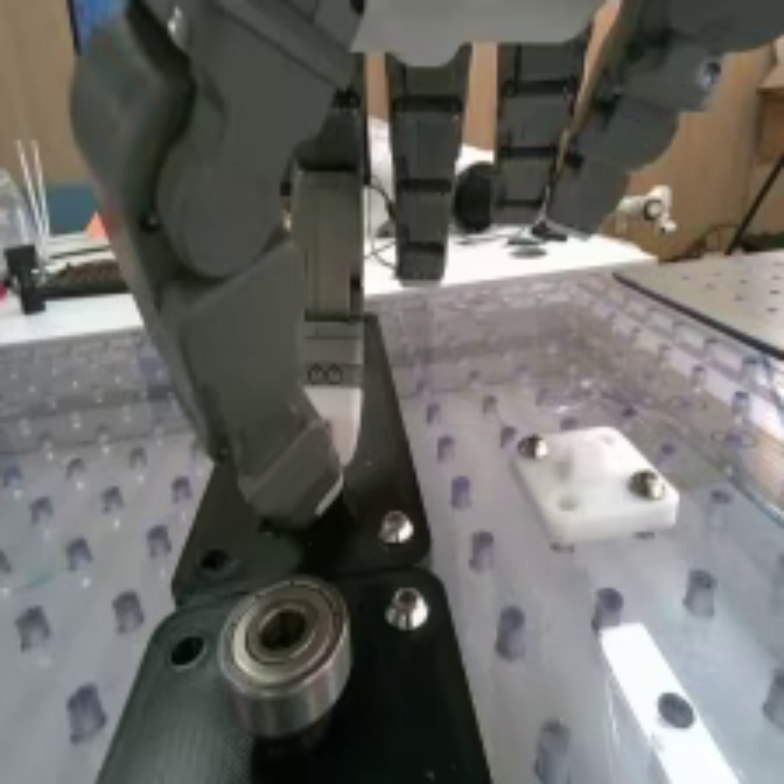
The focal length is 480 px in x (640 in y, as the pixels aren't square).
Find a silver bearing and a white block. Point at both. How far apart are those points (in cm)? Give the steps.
Silver bearing: pixel (285, 656), depth ≈ 8.3 cm
White block: pixel (596, 484), depth ≈ 14.4 cm
Gap in the image plane ≈ 8.1 cm
Depth gap = 14.4 − 8.3 = 6.1 cm
Distance = √(gap in the image plane² + depth gap²) = √(8.1² + 6.1²) = 10.1 cm
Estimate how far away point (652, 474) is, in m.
0.141
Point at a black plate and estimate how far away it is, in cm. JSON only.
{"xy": [393, 684], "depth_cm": 9.4}
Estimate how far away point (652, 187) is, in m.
2.611
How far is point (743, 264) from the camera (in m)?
0.362
